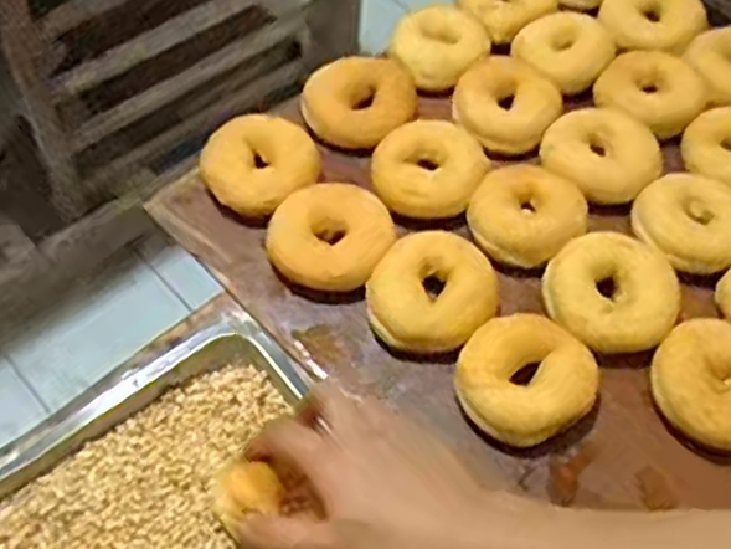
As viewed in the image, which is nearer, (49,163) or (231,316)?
(231,316)

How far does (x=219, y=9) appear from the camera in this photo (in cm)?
167.7

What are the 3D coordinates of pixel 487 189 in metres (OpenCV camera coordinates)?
(0.105, -0.073, 0.757)

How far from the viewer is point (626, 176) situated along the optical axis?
74.4cm

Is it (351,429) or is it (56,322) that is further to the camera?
(56,322)

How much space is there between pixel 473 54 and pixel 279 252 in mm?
291

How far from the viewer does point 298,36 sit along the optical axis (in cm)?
175.2

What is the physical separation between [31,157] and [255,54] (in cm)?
53.5

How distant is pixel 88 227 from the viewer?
1583 mm

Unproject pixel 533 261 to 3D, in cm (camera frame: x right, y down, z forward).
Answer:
(13.4, -1.1, 70.5)

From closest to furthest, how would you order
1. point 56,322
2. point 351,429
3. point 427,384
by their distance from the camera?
point 351,429 < point 427,384 < point 56,322

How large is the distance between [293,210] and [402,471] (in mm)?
304

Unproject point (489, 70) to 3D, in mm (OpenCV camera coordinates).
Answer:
(117, -193, 829)

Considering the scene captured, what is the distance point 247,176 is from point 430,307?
0.202 meters

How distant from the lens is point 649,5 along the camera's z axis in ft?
2.887

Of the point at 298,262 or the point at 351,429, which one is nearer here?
the point at 351,429

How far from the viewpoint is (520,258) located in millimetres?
710

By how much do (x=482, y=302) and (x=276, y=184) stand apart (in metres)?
0.206

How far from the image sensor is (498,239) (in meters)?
0.721

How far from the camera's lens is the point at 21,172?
143.7 cm

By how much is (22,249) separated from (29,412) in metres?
0.289

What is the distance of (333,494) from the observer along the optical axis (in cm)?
47.4

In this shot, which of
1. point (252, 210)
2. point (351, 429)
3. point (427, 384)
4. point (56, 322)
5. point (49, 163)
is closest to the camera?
point (351, 429)
